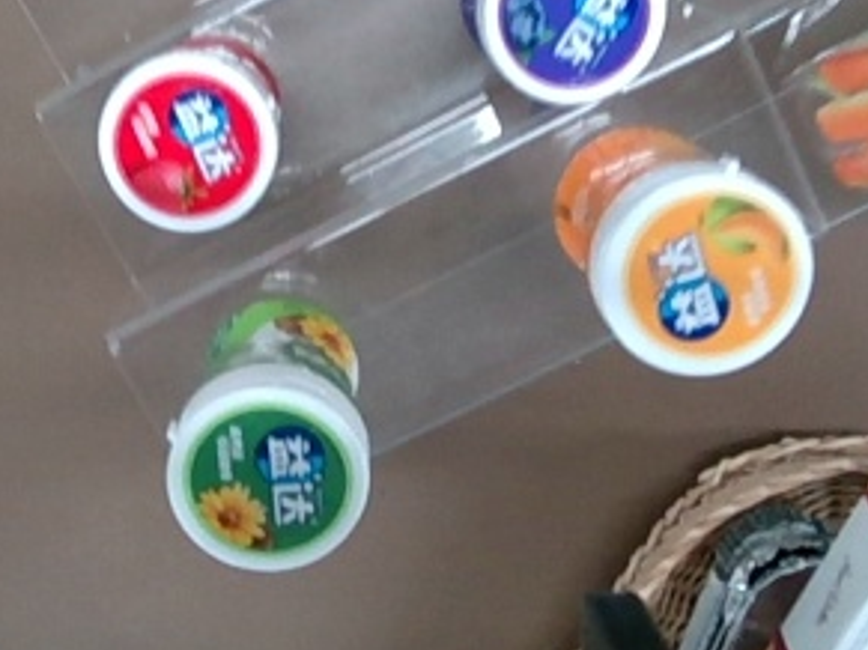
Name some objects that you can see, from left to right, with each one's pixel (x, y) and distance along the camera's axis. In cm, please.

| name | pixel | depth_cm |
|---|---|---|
| red-labelled round container | [189, 138] | 35.1 |
| green-labelled round container | [269, 457] | 30.8 |
| orange-labelled round container | [696, 263] | 29.4 |

